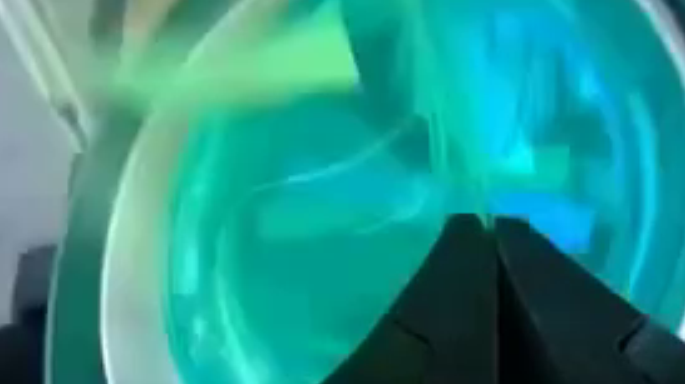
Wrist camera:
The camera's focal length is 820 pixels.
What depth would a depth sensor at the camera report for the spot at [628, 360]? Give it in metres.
0.066 metres
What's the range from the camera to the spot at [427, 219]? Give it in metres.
0.211 metres
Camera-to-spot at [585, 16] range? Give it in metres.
0.192 metres
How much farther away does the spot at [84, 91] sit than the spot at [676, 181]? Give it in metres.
0.168 metres
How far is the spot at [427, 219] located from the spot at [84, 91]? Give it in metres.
0.182 metres
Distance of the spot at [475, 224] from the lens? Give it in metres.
0.103 metres
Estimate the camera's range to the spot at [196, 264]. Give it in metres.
0.250 metres
